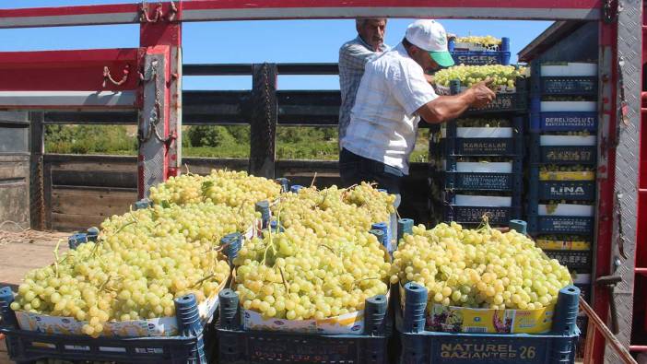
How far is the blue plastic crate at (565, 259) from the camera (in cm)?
355.1
